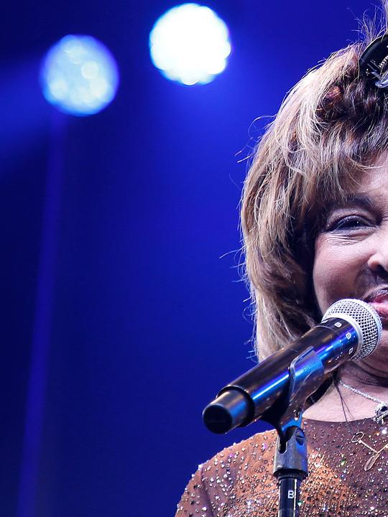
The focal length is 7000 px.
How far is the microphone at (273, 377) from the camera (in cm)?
486.3
